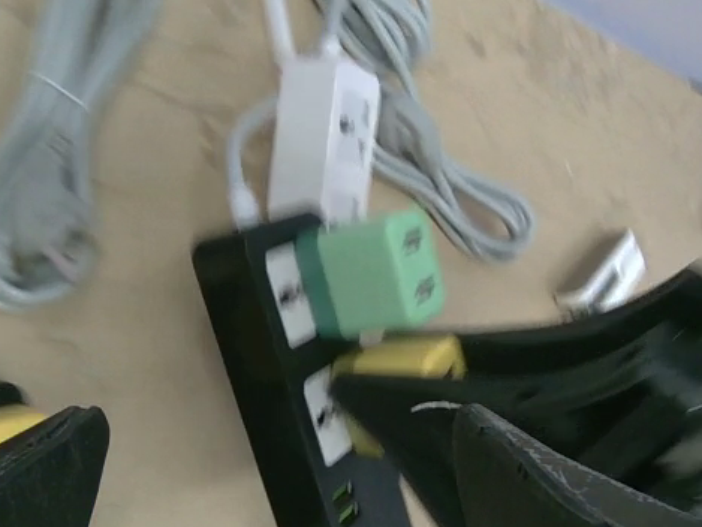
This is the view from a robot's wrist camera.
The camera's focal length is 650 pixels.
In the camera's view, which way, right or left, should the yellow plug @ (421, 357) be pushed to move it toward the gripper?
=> left
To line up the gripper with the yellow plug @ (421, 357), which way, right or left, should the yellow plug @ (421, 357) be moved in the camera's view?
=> left
